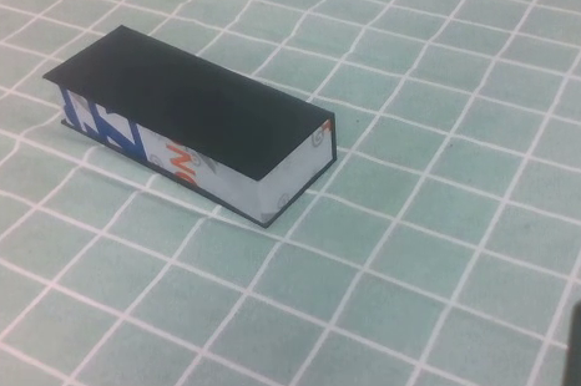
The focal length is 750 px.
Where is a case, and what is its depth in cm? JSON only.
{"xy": [192, 126], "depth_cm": 42.0}
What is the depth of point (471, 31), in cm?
52.9
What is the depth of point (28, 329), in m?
0.372
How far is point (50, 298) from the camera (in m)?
0.384
